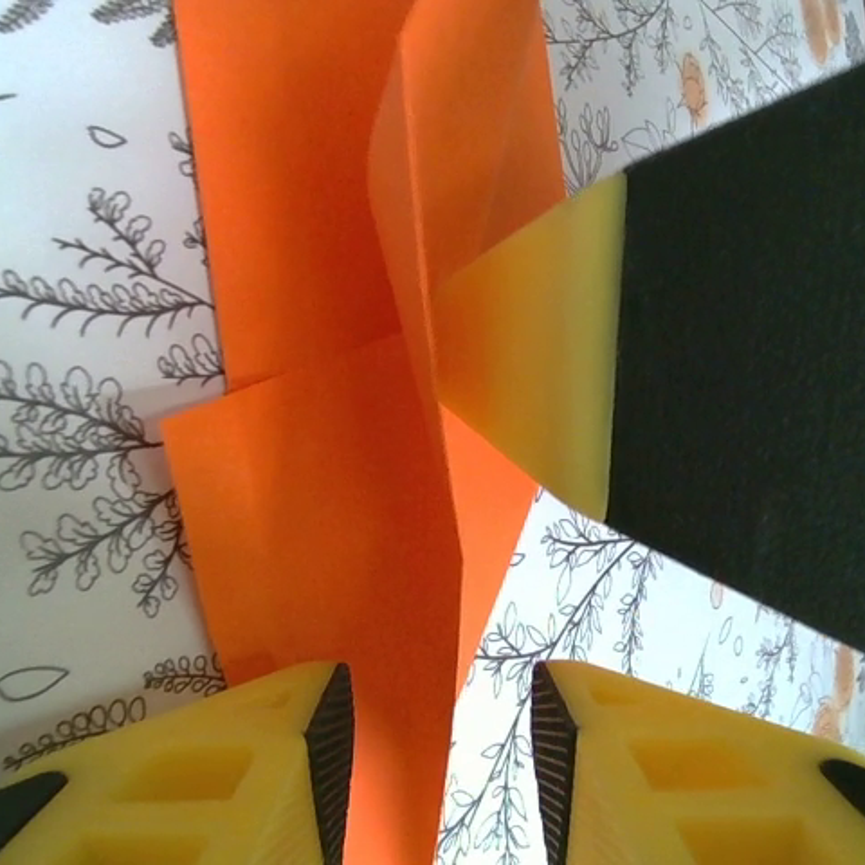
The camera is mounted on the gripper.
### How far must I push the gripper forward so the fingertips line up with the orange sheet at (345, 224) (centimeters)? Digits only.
4.3

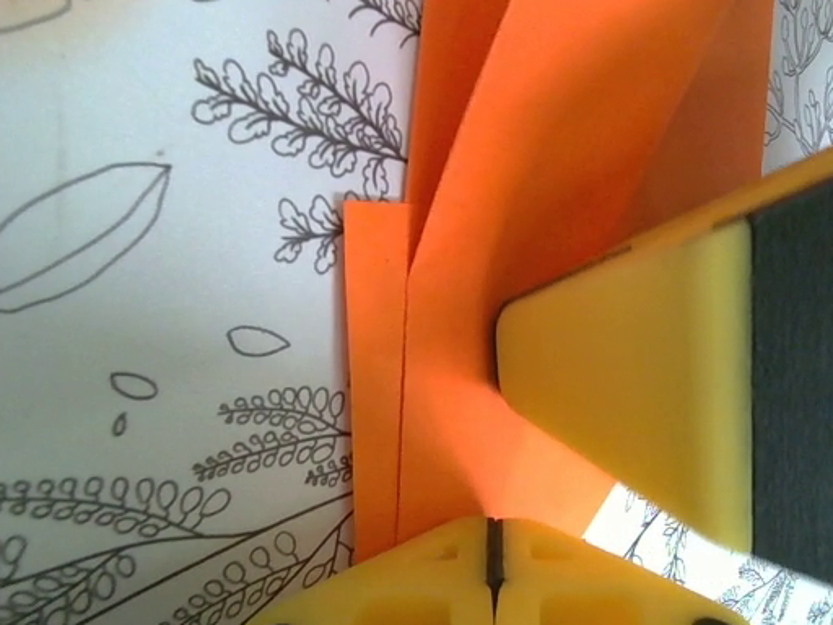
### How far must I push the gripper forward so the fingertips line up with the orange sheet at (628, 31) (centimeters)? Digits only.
3.9

